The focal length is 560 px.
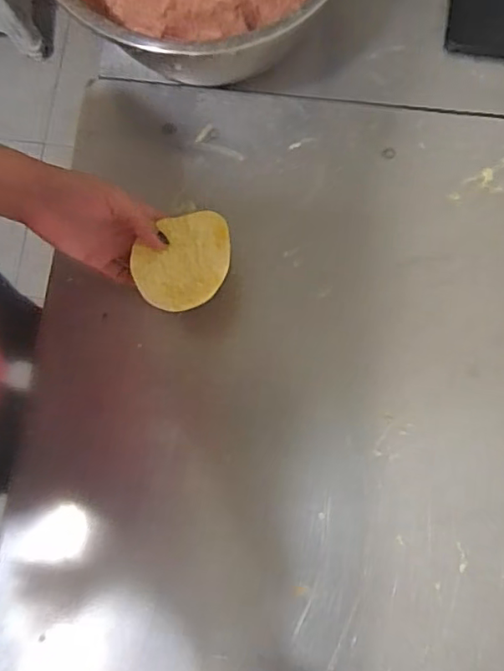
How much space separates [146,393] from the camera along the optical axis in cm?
53.7

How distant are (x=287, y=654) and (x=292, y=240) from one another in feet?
1.210

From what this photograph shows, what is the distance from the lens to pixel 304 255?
54.2cm

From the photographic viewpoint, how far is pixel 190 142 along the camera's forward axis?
1.824ft

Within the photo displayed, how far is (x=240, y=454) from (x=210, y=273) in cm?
18.0

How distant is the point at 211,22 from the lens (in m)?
0.497

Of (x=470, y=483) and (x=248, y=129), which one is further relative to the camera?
(x=248, y=129)

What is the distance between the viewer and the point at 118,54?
562mm

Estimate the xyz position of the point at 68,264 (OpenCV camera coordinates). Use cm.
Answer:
(-17.6, -7.0, 54.7)

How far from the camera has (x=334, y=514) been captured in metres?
0.506

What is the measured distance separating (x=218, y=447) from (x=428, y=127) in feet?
1.239

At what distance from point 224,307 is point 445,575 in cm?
31.2

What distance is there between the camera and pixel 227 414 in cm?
53.2

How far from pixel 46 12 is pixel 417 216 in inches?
50.51

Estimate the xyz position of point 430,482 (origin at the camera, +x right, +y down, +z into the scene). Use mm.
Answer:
(162, 132, 503)

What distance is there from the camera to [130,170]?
0.558 meters

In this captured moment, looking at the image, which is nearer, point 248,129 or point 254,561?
point 254,561

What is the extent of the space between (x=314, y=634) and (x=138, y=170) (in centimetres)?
45.8

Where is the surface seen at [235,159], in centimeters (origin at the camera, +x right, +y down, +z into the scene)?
(-1.7, -17.8, 55.5)

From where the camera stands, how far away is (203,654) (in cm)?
49.2

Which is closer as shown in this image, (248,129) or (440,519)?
(440,519)
